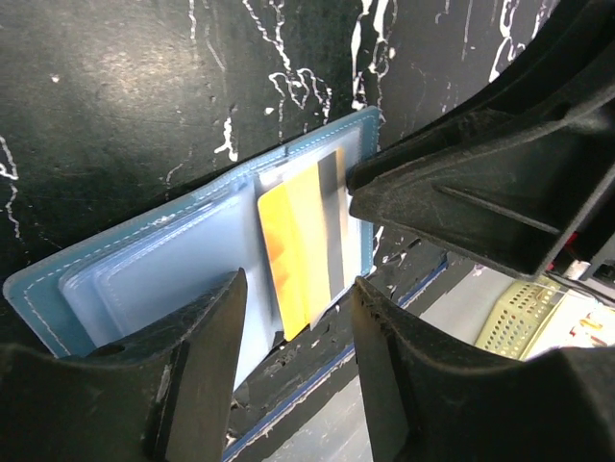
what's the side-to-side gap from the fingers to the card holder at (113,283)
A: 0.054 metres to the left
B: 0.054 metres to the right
A
